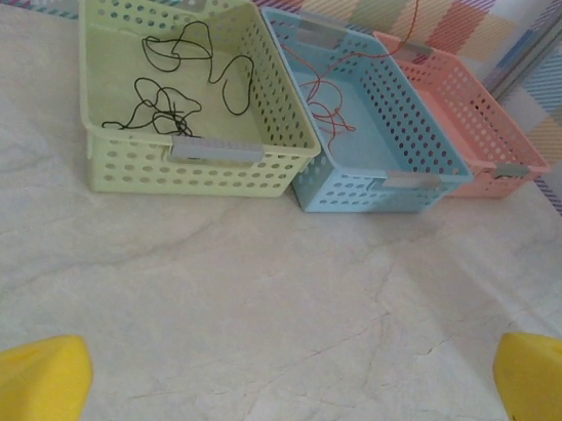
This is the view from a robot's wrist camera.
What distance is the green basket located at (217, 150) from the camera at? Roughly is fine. Depth: 0.33m.
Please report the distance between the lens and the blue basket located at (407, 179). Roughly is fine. Looks like 0.41m.
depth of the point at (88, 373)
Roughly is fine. Its depth is about 0.10m.
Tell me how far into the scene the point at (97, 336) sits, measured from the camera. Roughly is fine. Looks like 0.29m.
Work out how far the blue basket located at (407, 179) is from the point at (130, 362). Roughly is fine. About 0.30m apart.
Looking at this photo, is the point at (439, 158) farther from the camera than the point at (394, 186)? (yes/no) yes
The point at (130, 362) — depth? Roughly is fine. Roughly 0.28m from the viewpoint.
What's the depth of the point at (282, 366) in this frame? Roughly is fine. Roughly 0.33m from the viewpoint.
